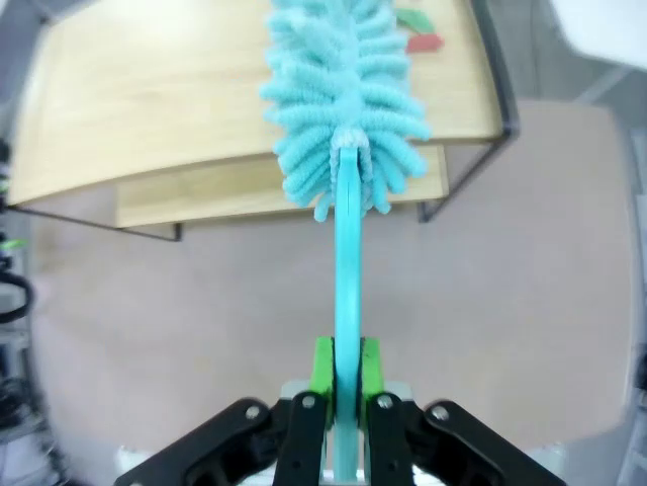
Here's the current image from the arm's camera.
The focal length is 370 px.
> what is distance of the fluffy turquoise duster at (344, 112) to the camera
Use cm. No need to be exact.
14 centimeters
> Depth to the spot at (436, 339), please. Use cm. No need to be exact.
52 centimeters
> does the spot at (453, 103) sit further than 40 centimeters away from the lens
No
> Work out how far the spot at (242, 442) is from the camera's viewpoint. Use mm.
93 millimeters
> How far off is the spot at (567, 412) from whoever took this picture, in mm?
487 millimeters
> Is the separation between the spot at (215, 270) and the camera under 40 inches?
Yes
